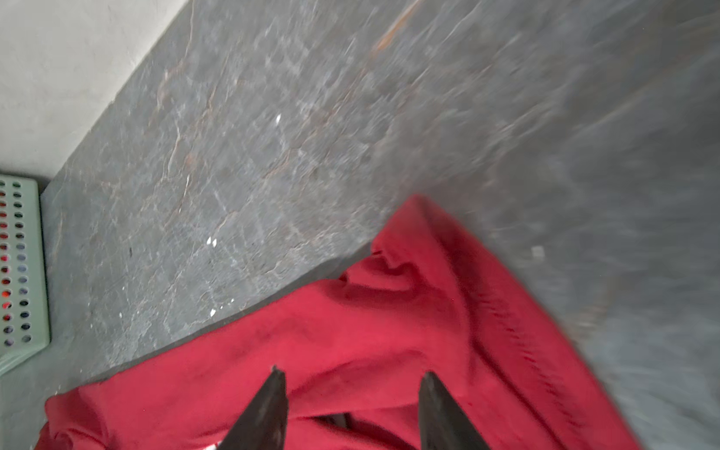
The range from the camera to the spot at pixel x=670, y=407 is 4.3 inches.
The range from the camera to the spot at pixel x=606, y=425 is 4.6 inches.
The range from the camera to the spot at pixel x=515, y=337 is 5.1 inches.
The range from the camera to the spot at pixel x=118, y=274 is 12.0 inches.
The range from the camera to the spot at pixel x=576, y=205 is 4.8 inches.
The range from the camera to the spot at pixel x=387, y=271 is 6.0 inches.
